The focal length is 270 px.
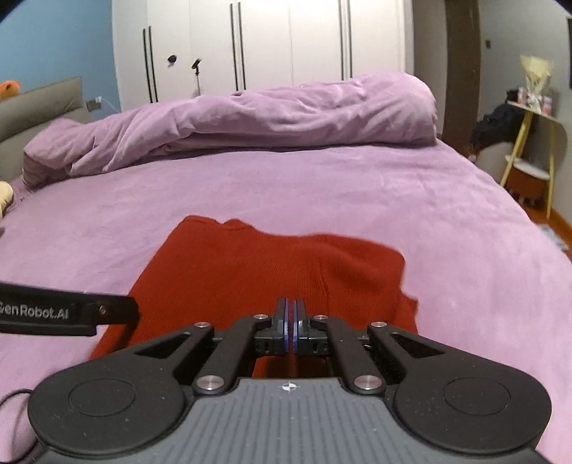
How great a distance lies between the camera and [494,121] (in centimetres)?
143.9

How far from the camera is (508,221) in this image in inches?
12.23

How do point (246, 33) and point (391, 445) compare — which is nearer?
point (391, 445)

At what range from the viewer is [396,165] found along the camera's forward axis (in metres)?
0.512

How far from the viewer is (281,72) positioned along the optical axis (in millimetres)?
1686

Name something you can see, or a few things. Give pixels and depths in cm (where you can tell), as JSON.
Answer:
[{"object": "yellow-legged side table", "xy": [524, 129]}, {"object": "grey headboard", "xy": [43, 103]}, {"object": "rust-red knitted garment", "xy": [250, 264]}, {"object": "rolled purple duvet", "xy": [268, 114], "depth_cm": 62.8}]

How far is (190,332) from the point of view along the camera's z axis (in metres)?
0.083

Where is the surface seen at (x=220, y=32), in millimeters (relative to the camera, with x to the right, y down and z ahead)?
(-522, -1582, 1501)

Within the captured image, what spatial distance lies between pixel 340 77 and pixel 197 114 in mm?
1446

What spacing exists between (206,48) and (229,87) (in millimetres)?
402

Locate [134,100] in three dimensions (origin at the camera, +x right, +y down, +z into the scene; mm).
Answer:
(-1397, -1281, 1855)

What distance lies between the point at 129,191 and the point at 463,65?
137.44 inches

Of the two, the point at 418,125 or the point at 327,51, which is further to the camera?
the point at 327,51

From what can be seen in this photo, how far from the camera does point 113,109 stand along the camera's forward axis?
1.816 metres

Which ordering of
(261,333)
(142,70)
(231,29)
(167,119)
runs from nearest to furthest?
(261,333), (167,119), (231,29), (142,70)

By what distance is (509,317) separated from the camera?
7.16 inches

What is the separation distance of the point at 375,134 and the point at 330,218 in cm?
41.5

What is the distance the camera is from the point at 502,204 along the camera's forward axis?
35.9 cm
